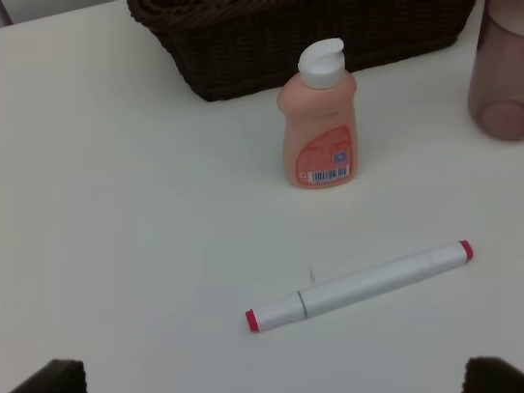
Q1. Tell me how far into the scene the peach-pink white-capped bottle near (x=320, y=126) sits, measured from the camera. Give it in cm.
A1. 39.6

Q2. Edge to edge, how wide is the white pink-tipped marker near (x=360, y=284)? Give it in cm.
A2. 1.8

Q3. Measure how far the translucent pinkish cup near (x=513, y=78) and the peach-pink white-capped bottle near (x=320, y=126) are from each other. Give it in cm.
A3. 13.7

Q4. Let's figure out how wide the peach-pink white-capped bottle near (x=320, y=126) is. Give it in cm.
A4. 4.9

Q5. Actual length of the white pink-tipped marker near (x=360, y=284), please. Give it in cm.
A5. 15.6

